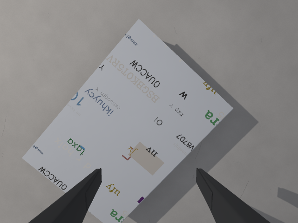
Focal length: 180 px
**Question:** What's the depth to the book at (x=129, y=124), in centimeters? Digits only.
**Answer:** 19.0

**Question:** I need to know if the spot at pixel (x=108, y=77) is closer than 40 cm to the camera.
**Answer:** Yes

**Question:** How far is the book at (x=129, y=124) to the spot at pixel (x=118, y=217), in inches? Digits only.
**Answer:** 4.4

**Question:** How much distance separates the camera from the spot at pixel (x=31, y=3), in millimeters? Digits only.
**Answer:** 208

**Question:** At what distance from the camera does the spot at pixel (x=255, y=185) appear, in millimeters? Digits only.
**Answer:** 236

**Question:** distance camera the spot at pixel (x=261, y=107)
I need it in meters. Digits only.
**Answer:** 0.222

